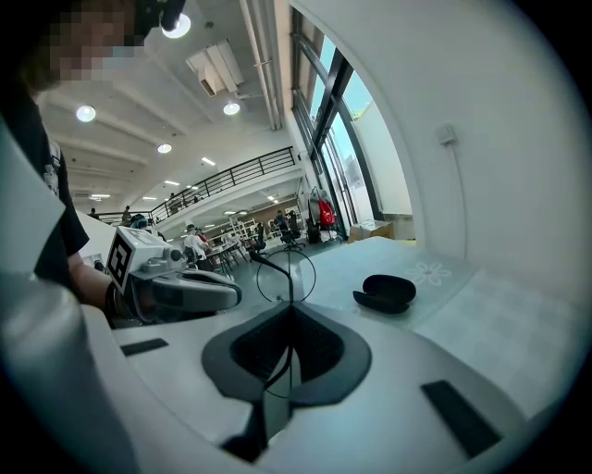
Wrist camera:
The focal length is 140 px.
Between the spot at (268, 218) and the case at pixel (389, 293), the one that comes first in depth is the case at pixel (389, 293).
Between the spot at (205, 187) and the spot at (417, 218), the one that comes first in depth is the spot at (417, 218).
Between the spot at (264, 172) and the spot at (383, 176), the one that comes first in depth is the spot at (383, 176).
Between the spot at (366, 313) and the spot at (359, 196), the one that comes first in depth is the spot at (366, 313).
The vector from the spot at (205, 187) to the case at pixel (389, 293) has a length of 19 feet.
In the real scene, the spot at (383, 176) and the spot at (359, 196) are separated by 2 feet, point to point.
